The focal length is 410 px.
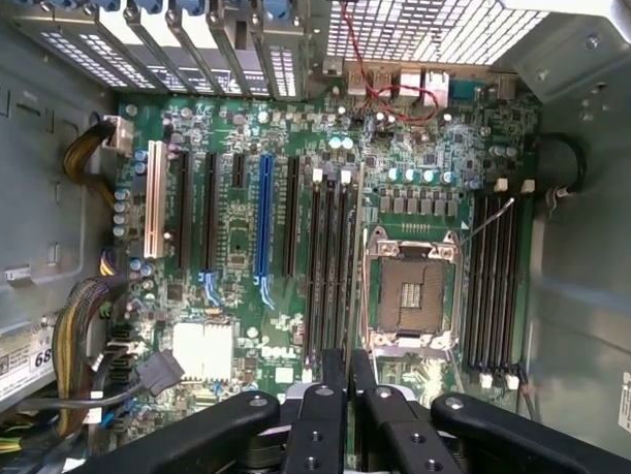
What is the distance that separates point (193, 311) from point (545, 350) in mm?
263

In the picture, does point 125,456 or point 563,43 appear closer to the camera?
point 125,456

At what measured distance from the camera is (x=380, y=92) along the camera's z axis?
26.5 centimetres

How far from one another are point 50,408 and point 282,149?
223mm

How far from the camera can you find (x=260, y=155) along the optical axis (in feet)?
0.99

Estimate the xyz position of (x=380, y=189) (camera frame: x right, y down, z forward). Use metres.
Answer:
(0.049, -0.036, 0.310)

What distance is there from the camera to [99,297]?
0.768 feet

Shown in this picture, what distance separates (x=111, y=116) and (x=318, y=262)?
189mm

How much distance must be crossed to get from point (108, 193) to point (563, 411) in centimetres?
35.5

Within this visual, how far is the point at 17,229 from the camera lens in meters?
0.22

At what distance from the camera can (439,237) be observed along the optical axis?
313 millimetres

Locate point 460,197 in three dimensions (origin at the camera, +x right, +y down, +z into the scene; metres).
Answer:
(0.110, -0.030, 0.311)

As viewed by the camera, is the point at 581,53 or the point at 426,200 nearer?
the point at 581,53

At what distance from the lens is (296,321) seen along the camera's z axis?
311 mm

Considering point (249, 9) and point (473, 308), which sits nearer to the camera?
point (249, 9)

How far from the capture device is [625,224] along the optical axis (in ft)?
0.75

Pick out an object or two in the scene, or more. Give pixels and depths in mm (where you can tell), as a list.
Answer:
- ram (355, 252)
- processor socket (410, 292): 312 mm

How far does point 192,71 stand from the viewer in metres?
0.27
